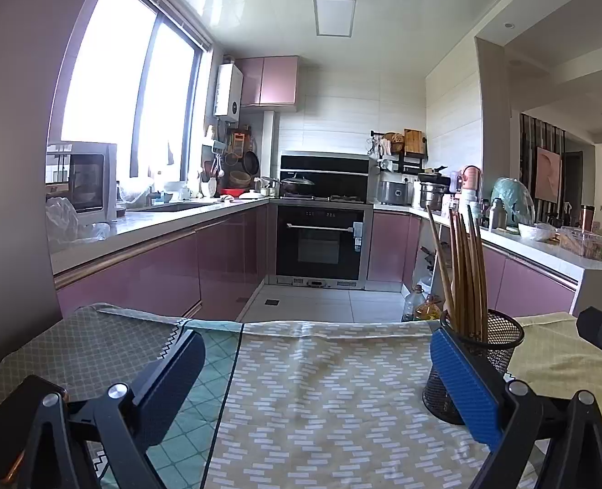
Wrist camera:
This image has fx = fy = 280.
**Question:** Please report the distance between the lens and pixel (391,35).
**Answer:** 1.751 metres

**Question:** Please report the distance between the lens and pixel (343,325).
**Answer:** 0.374 metres

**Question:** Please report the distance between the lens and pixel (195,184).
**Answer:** 2.195 metres

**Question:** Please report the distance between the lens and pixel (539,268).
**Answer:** 0.661 metres

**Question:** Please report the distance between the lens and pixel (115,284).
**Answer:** 0.585 metres

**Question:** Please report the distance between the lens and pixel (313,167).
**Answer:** 2.702 metres

